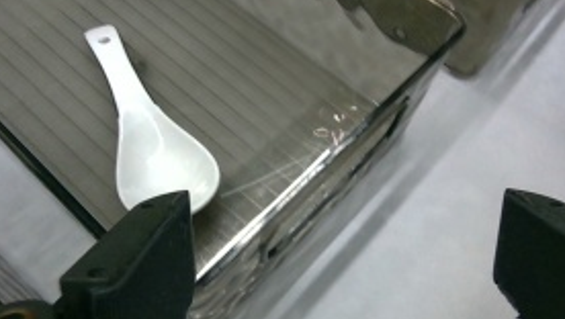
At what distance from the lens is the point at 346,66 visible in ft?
0.80

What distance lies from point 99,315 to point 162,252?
1.8 centimetres

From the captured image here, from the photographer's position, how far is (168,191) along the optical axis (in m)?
0.19

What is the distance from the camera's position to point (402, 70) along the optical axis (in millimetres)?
215

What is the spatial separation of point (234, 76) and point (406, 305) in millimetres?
149

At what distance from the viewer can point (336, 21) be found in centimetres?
22.7

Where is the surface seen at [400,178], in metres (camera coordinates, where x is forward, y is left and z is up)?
(0.224, -0.060, -0.010)

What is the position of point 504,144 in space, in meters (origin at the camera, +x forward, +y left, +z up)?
(0.240, -0.124, 0.009)

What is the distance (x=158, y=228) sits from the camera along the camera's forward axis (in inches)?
3.11

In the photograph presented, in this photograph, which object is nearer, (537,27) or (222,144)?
(222,144)

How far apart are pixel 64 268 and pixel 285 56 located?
15.7 cm

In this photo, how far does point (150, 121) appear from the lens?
0.692 ft

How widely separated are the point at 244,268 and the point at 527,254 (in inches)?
3.37

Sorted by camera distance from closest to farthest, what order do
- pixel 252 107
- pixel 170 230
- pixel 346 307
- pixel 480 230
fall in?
pixel 170 230 → pixel 346 307 → pixel 480 230 → pixel 252 107

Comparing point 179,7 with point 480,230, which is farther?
point 179,7

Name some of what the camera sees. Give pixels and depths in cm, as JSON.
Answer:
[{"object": "white spoon", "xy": [144, 135], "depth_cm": 20.6}]

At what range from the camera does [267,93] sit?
0.24 meters

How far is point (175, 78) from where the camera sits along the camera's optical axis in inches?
9.67
